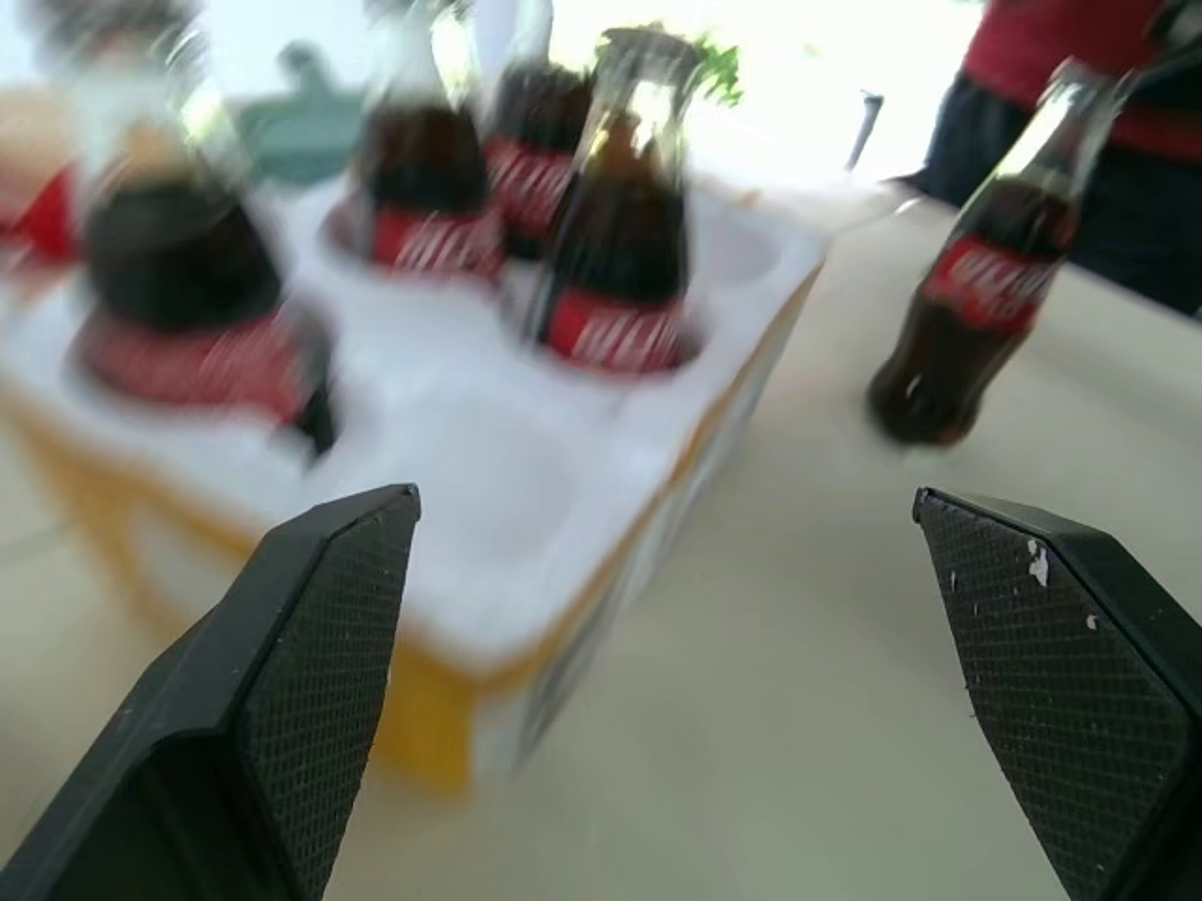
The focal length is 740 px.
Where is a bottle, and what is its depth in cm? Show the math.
Position in the image: (973, 308)
Edge pixels: (952, 231), (1048, 286)
Size in the image = sqrt((1048 - 952)^2 + (286 - 231)^2) = 111 px
True size: about 4.8 cm
Distance from the camera = focal length * true size / size in the image = 740 * 4.8 / 111 = 32.0 cm
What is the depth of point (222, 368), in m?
0.188
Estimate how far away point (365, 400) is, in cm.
21.2
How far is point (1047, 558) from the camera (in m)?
0.075
